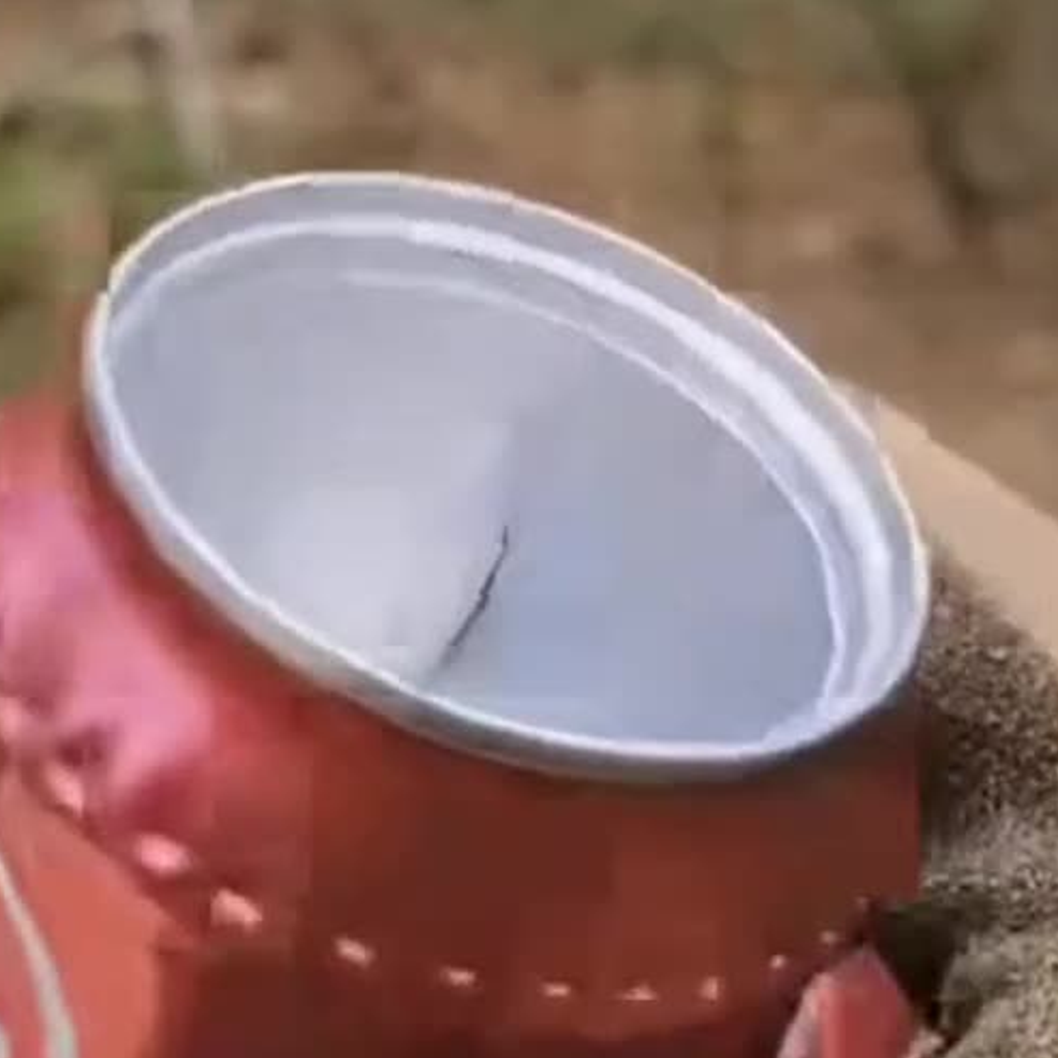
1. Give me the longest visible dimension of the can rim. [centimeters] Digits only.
5.3
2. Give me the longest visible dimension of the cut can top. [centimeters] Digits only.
5.6
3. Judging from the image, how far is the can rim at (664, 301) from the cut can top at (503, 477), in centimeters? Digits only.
1.6
